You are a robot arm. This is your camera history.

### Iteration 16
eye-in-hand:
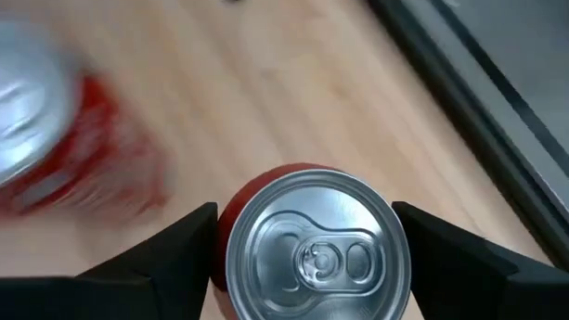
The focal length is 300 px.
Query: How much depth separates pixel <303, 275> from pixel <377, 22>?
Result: 0.169 meters
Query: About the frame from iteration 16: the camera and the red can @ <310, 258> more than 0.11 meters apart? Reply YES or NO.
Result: NO

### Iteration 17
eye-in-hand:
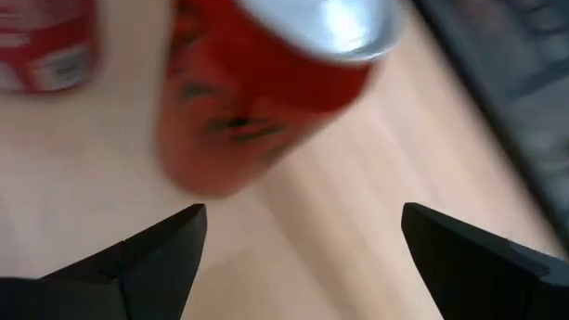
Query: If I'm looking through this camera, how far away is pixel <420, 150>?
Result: 0.275 meters
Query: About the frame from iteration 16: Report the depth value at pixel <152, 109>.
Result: 0.210 meters
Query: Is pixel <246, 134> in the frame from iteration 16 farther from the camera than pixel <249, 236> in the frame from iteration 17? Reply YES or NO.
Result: YES
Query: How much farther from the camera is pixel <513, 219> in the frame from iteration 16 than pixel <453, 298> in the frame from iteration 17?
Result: 0.145 meters
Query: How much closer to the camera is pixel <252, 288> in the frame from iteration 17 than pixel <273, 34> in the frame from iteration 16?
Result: 0.073 meters
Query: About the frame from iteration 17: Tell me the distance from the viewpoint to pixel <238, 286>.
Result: 0.160 meters
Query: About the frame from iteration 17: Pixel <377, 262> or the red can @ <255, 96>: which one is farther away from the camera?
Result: Pixel <377, 262>
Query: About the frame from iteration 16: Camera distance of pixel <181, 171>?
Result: 0.203 meters
